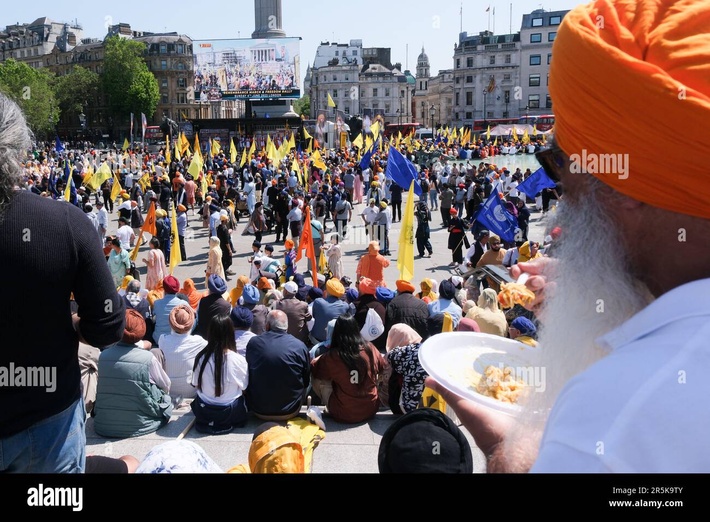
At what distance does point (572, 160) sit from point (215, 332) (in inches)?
182

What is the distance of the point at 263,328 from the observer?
7.50 m

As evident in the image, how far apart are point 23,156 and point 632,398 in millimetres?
1931

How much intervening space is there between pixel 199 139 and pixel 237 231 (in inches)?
1735

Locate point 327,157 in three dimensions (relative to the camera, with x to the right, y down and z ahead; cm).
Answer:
(-166, -622, 3516)

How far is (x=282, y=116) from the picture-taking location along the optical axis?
6744cm

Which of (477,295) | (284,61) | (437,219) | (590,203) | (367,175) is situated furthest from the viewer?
(284,61)

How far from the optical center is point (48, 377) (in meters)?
1.89

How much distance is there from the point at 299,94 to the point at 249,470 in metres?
60.1

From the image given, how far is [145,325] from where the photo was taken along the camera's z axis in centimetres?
537

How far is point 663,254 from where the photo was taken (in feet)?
3.06

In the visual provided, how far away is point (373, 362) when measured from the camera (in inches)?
224

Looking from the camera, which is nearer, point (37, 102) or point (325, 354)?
point (325, 354)

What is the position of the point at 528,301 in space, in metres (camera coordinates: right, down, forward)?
(0.50, 0.12, 1.70)

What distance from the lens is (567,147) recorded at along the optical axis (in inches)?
42.1

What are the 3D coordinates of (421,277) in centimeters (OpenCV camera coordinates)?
(160, 40, 1398)

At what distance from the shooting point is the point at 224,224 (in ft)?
45.4

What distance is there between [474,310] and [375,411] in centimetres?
186

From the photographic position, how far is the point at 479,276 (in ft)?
32.1

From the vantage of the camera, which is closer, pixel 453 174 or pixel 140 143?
pixel 453 174

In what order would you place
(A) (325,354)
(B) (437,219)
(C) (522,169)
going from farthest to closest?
(C) (522,169), (B) (437,219), (A) (325,354)

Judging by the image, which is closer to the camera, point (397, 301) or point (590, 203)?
point (590, 203)

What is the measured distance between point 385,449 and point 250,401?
3643mm
